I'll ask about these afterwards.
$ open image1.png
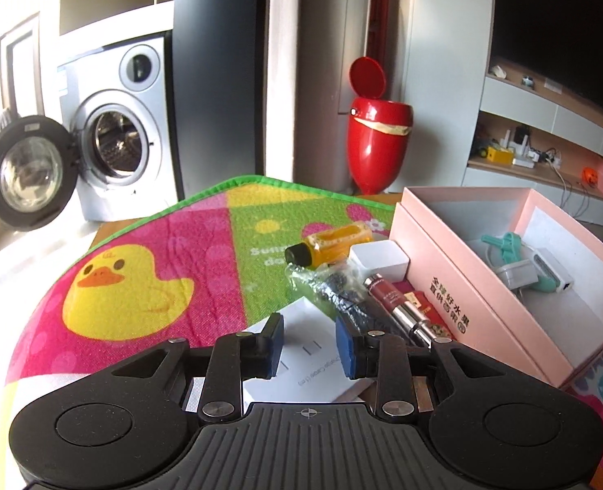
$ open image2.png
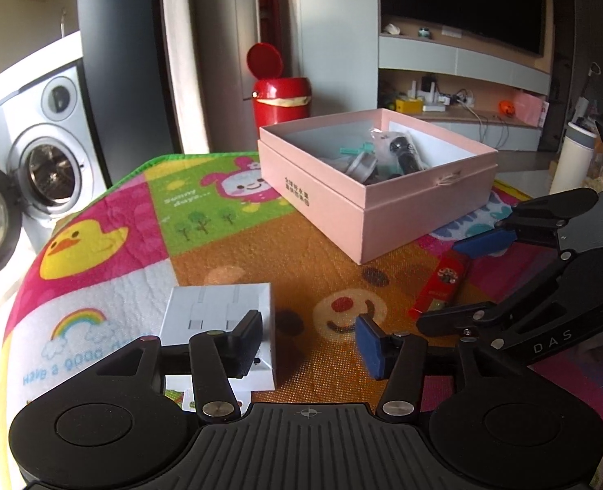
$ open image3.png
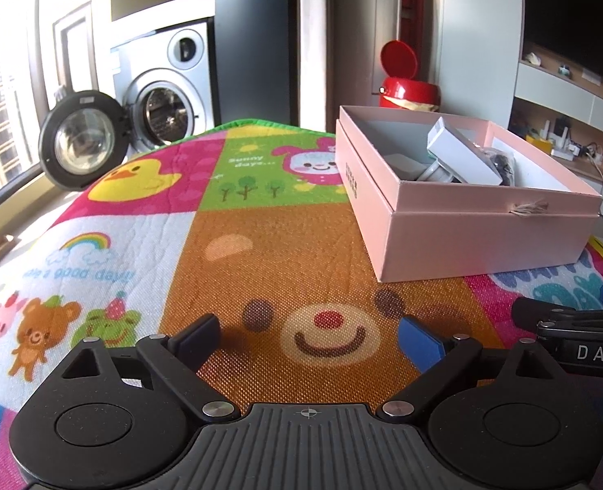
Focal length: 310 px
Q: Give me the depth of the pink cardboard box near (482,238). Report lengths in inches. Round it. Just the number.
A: 7
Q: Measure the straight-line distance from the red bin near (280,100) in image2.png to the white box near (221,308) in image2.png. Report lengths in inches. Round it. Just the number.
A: 43
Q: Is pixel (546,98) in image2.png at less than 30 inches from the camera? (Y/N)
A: N
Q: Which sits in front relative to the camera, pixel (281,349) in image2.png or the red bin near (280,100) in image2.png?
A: pixel (281,349) in image2.png
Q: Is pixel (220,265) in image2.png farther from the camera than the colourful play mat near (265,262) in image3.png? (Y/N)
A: Y
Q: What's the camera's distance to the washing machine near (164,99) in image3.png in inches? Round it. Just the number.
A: 50
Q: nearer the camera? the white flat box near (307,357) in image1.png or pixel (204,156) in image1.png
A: white flat box near (307,357) in image1.png
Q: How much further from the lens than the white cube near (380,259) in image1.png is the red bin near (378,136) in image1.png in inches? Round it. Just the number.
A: 31
